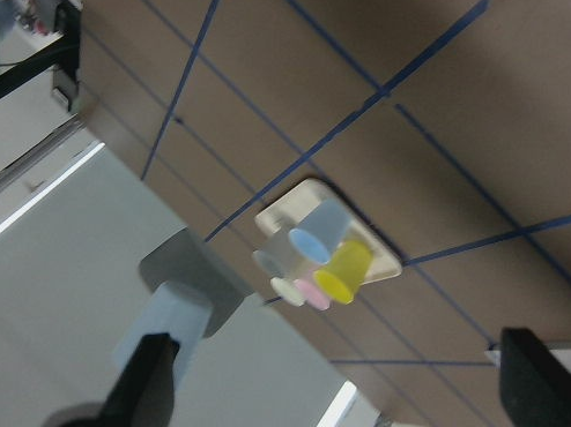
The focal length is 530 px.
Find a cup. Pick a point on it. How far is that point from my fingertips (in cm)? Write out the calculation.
Where the fingertips would meet: at (333, 347), depth: about 16.0 cm
Cup: at (340, 277), depth: about 85.6 cm
Ahead = object depth - fingertip depth = 85.6 - 16.0 = 69.6 cm
Right of the fingertips: about 5.9 cm
Down from the fingertips: about 15.0 cm
Total distance = sqrt(ahead^2 + right^2 + down^2) = sqrt(69.6^2 + 5.9^2 + 15.0^2) = 71.4 cm
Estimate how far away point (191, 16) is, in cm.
77.0
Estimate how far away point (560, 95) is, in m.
0.48
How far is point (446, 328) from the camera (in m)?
0.93
